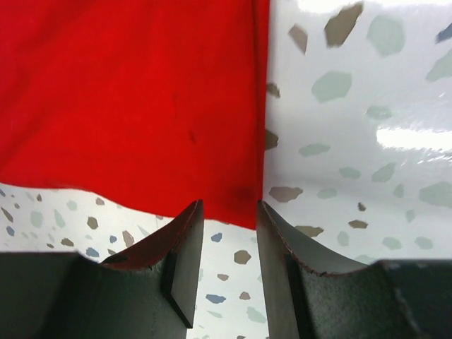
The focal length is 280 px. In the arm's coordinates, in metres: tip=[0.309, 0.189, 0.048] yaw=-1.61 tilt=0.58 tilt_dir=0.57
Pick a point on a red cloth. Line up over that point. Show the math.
Red cloth: pixel (132, 100)
Where the gripper would land: (243, 187)
Offset right in the image ≈ -0.074 m
Offset up in the image ≈ 0.049 m
Image right, in the arm's axes = (cos(yaw), sin(yaw)) = (cos(-1.61), sin(-1.61)) = (-0.039, -0.999)
Image up, in the arm's axes = (-sin(yaw), cos(yaw)) = (0.999, -0.039)
Move = offset right × image right + offset up × image up = -0.074 × (-0.039, -0.999) + 0.049 × (0.999, -0.039) = (0.052, 0.072) m
Target = tip + move = (0.309, 0.189) + (0.052, 0.072) = (0.361, 0.261) m
Distance to move = √(0.052² + 0.072²) = 0.089 m
Lined up to begin with (within 0.02 m)? 0.089 ≥ 0.02, so no
